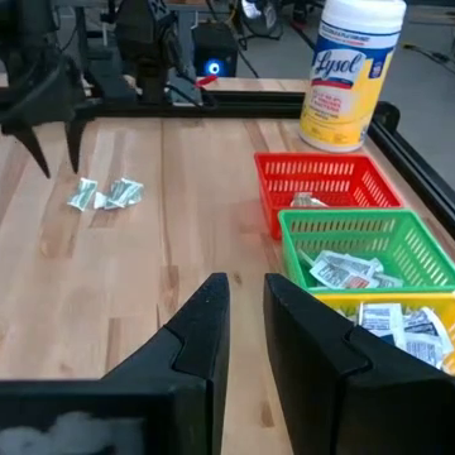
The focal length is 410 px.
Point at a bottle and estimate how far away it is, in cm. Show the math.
Pixel: (360, 24)
Opposite edges: (312, 62), (383, 80)
Apparent span = √((383 − 312)² + (80 − 62)²) = 73 px
Physical span ≈ 10.3 cm
Depth = focal length × physical span / apparent span = 410 × 10.3 / 73 = 57.8 cm
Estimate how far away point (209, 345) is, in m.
0.067
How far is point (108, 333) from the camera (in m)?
0.367
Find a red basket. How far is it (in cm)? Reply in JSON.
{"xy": [343, 181], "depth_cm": 54.5}
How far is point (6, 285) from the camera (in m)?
0.400
